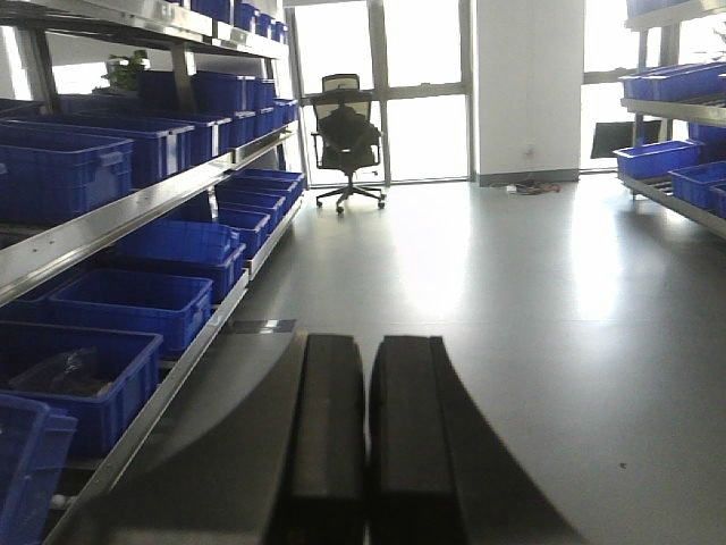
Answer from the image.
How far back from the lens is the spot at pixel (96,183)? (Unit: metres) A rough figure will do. 1.37 m.
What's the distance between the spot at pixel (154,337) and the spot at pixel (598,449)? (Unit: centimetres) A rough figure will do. 126 cm.
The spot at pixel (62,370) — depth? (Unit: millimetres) 1442 mm.
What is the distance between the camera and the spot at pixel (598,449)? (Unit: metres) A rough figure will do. 1.55 m.
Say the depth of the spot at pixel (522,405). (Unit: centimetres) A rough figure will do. 177 cm.
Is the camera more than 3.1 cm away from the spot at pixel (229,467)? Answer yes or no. Yes.
